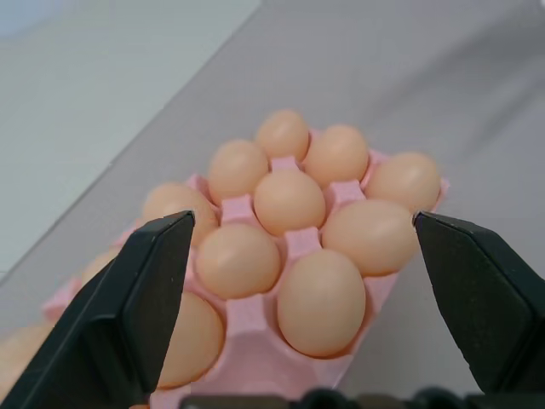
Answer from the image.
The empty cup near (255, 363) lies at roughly 14 centimeters from the camera.
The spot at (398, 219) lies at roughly 16 centimeters from the camera.
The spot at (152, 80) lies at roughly 38 centimeters from the camera.
